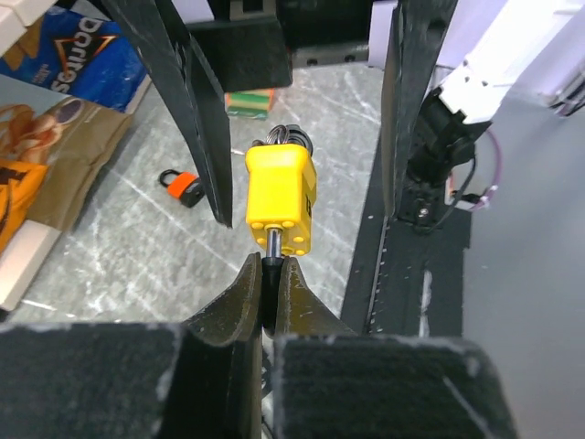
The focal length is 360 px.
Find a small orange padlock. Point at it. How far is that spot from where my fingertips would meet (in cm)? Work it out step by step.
Where the fingertips would meet: pixel (277, 264), depth ~ 14.9 cm
Small orange padlock: pixel (186, 187), depth ~ 49.8 cm
Forward = object depth - fingertip depth = 49.8 - 14.9 = 34.9 cm
Right of the fingertips ~ -14.1 cm
Down from the fingertips ~ -6.5 cm
Total distance = sqrt(forward**2 + right**2 + down**2) = sqrt(34.9**2 + (-14.1)**2 + (-6.5)**2) = 38.2 cm
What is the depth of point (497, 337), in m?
0.45
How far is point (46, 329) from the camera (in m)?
0.04
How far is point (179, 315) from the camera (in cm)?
43.3
